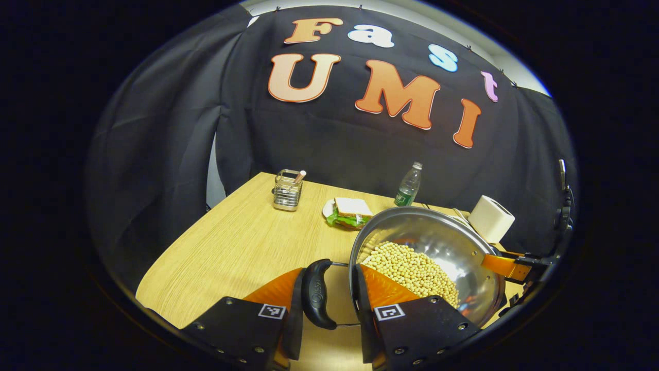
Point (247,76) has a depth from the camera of 569 mm.
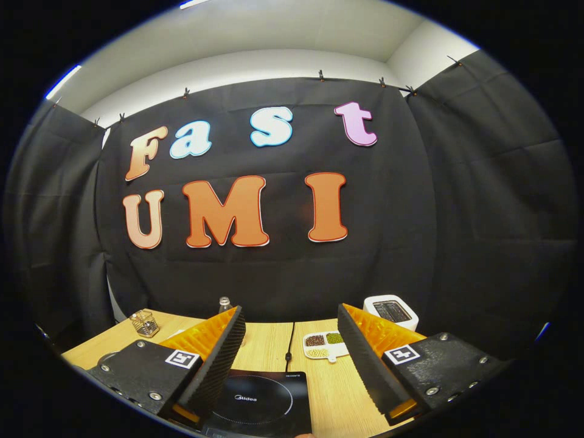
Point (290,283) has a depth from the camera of 722 mm.
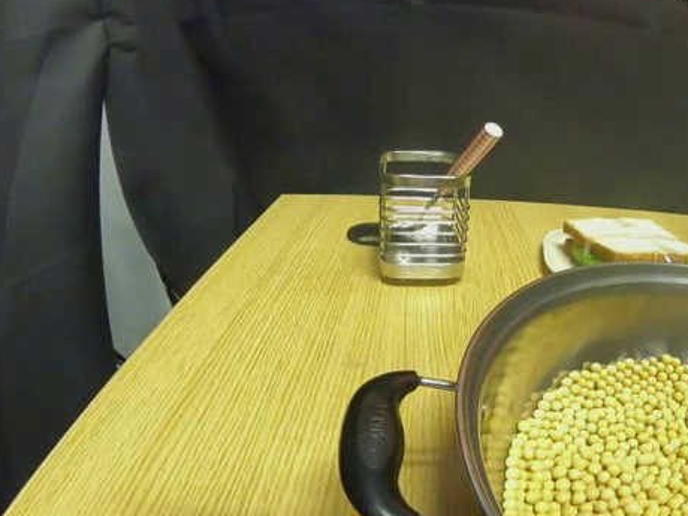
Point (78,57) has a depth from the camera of 576 mm.
